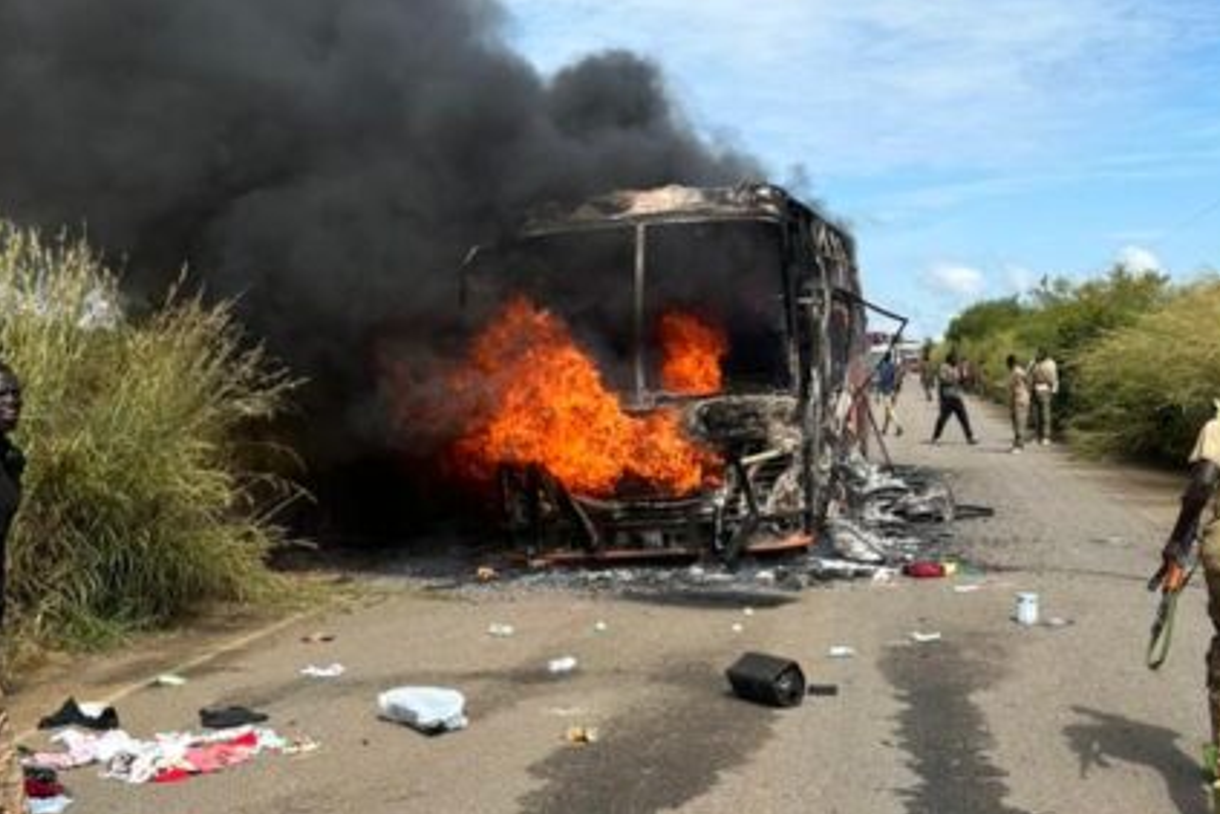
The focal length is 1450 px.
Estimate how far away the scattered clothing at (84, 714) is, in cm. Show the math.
Endpoints: (38, 723), (120, 725)
Actual size ~ 36.3 cm
Apparent size = sqrt((120 - 38)**2 + (725 - 723)**2) = 82 px
Depth = focal length * actual size / apparent size = 1450 * 36.3 / 82 = 641.9 cm
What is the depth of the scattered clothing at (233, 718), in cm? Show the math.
Endpoints: (199, 722), (268, 714)
Actual size ~ 30.8 cm
Apparent size = sqrt((268 - 199)**2 + (722 - 714)**2) = 69 px
Depth = focal length * actual size / apparent size = 1450 * 30.8 / 69 = 647.2 cm
